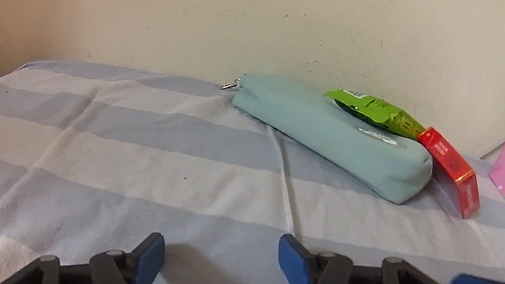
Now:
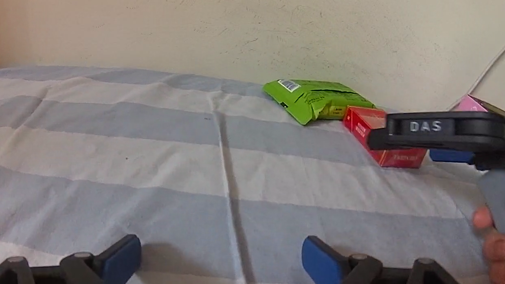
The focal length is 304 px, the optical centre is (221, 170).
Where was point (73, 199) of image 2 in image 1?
[126, 219]
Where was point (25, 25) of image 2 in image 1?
[75, 19]
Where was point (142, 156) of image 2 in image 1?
[201, 177]
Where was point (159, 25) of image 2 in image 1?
[218, 35]
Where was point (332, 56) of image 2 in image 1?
[388, 86]
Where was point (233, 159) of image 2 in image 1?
[295, 190]
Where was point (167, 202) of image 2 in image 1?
[229, 232]
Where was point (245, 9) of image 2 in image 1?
[307, 29]
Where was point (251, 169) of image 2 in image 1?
[311, 202]
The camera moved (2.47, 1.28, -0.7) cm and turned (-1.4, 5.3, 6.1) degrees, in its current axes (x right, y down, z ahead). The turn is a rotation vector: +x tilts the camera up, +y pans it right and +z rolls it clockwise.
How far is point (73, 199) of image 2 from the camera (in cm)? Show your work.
In image 1: (126, 219)
Lens distortion: too large to triangulate
Estimated depth ≈ 17.2 cm
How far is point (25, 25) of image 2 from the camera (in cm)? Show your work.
In image 1: (75, 19)
Lens distortion: too large to triangulate
Estimated depth ≈ 32.3 cm
